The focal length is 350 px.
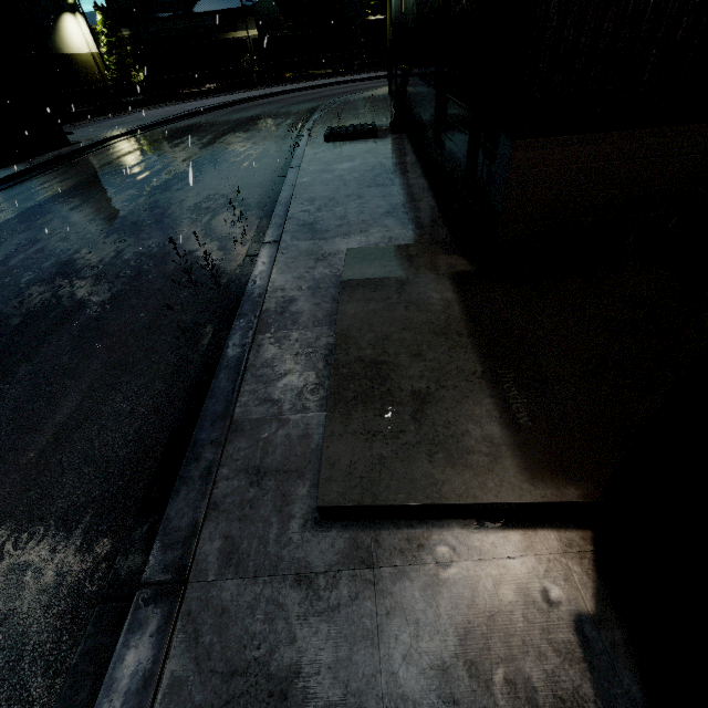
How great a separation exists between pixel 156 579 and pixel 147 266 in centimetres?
619

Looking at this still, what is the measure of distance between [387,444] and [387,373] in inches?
31.4

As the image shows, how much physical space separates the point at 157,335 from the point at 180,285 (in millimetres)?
1443

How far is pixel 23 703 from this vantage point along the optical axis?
220 centimetres

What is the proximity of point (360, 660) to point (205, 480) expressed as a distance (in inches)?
67.4

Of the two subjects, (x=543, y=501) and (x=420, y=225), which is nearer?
(x=543, y=501)

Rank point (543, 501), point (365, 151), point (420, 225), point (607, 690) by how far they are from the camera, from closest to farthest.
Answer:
point (607, 690) < point (543, 501) < point (420, 225) < point (365, 151)

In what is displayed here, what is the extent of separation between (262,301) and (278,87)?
138ft

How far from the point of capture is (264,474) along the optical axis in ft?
9.68

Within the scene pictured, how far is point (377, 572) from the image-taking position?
2.33m

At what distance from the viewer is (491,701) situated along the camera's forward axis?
1835 millimetres

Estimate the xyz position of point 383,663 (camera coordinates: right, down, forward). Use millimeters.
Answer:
(165, 1736, 1987)

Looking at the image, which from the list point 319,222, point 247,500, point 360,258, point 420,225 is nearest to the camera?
point 247,500

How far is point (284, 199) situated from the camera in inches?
330

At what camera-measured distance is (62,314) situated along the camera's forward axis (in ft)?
19.0

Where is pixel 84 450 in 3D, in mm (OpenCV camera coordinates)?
(-2766, 994, 3635)

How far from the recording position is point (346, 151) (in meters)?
11.8

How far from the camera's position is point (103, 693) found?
1.98m

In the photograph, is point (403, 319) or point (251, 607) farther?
point (403, 319)

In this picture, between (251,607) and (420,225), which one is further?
(420,225)

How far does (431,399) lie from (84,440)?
362 centimetres

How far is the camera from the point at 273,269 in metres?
5.76

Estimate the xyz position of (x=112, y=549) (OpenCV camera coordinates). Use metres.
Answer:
(-1.95, 1.58, 2.86)
